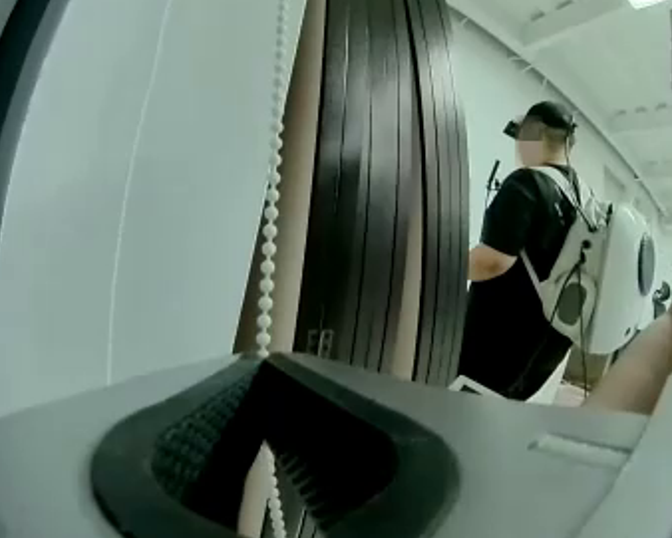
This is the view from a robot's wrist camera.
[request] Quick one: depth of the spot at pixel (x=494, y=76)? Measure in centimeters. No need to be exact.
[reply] 193
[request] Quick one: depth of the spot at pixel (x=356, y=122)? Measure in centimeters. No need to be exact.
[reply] 36
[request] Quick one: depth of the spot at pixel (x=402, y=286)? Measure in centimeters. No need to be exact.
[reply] 56
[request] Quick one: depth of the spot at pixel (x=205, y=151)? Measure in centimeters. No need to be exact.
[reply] 24
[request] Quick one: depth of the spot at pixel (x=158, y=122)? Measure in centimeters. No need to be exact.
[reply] 21
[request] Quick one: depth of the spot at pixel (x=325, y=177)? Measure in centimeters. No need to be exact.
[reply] 35
